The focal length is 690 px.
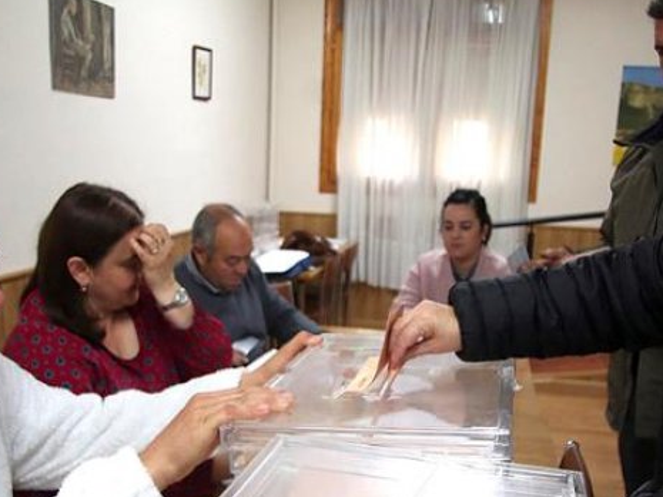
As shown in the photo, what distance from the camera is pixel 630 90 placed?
195 inches

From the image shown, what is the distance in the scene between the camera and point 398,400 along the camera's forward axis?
1.22 metres

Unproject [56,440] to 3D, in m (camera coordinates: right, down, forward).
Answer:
(-0.53, 0.38, 1.37)

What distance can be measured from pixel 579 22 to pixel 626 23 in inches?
12.8

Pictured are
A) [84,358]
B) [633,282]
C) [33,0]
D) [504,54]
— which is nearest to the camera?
[633,282]

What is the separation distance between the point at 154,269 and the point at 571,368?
3357mm

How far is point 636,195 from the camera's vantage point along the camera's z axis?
6.21ft

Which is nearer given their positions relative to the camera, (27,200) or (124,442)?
(124,442)

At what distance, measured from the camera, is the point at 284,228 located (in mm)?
5818

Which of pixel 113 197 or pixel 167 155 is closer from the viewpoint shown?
pixel 113 197

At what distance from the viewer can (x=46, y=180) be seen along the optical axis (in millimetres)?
2970

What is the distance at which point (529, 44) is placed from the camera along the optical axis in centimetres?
502

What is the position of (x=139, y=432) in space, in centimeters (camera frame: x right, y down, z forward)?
(-39, 38, 142)

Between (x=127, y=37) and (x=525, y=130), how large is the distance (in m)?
2.89

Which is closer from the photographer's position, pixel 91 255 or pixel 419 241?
pixel 91 255

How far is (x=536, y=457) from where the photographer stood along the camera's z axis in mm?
1381

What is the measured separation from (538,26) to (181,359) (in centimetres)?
400

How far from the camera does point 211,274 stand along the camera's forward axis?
2551mm

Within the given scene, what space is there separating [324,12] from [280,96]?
72 centimetres

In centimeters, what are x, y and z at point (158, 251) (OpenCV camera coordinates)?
(-46, 1, 191)

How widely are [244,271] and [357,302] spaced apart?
317 cm

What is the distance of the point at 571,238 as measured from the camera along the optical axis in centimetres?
522

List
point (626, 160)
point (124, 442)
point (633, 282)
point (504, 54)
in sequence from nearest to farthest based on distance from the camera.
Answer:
point (633, 282) → point (124, 442) → point (626, 160) → point (504, 54)
